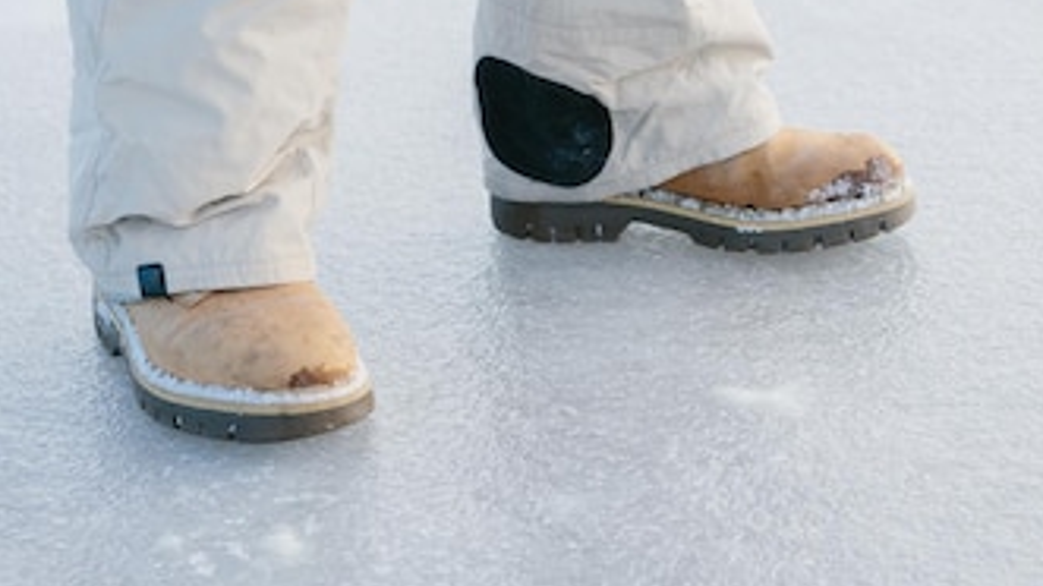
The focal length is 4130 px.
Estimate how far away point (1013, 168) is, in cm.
295.9
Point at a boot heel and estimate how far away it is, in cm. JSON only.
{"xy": [559, 222], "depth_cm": 285.0}
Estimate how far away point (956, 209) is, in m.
2.886
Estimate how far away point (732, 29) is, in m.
2.857
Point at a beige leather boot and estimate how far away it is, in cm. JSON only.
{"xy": [748, 200], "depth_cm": 282.5}
